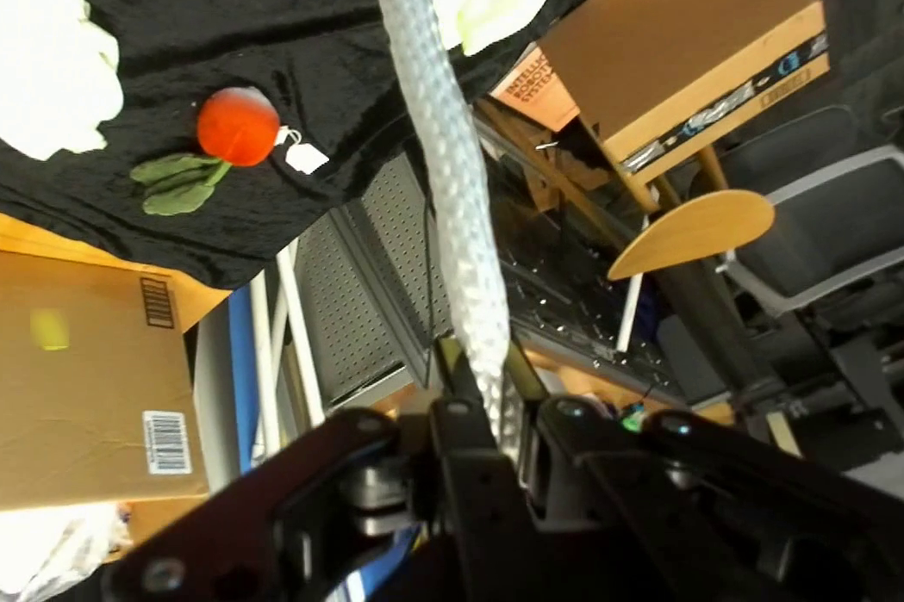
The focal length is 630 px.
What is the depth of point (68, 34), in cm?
49.4
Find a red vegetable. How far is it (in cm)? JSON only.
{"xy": [240, 121], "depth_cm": 61.1}
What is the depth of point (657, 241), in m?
1.694
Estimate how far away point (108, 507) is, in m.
0.784
